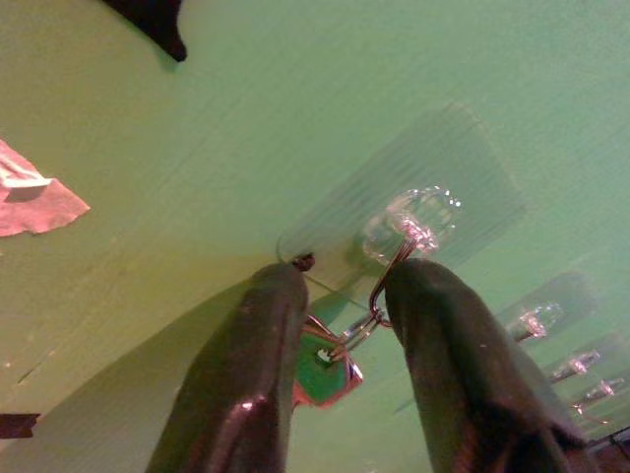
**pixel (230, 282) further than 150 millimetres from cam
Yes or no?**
no

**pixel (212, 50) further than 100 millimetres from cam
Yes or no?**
no

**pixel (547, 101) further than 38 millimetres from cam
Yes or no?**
yes

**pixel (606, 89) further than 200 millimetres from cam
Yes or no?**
no

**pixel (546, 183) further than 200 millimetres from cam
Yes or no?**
no

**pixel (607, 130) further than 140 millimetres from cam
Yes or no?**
no

